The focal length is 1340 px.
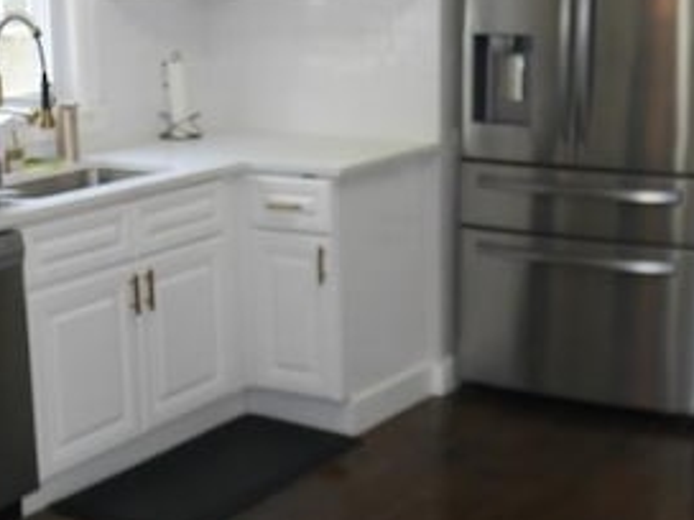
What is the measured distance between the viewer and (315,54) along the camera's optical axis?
4955 millimetres

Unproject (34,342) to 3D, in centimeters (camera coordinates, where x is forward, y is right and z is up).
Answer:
(372, -87, -23)

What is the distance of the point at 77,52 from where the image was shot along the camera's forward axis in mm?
4665

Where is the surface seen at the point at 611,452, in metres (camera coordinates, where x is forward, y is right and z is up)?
(4.41, 0.87, -0.63)

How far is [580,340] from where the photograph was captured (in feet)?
15.5

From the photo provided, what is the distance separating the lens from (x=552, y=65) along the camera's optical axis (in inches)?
181

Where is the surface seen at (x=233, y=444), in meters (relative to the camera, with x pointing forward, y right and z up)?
(4.44, -0.38, -0.61)

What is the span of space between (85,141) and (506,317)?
1.62 metres

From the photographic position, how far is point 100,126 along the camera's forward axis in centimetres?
474

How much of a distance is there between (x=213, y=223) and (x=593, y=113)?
4.40 ft

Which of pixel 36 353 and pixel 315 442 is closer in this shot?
pixel 36 353

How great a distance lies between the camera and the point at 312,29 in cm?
495

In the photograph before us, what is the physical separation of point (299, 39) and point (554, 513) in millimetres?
2047

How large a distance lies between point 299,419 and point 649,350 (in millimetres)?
1232

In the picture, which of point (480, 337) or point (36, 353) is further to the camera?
point (480, 337)

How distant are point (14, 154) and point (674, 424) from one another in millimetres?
2418

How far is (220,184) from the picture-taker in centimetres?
440

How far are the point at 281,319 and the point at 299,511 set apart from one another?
2.58 feet

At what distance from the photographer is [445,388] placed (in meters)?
4.99

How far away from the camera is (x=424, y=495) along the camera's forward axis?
4058 mm
